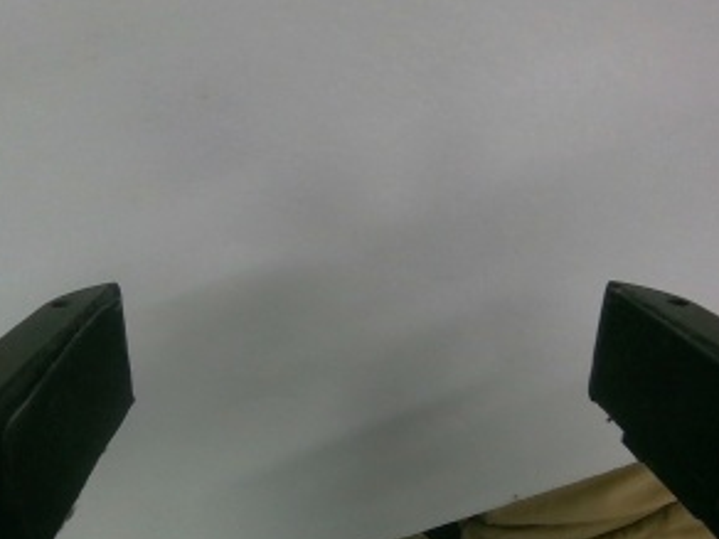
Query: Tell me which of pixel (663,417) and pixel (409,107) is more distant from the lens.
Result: pixel (409,107)
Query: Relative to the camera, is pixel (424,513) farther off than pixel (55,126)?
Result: yes
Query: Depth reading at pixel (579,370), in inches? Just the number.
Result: 6.9
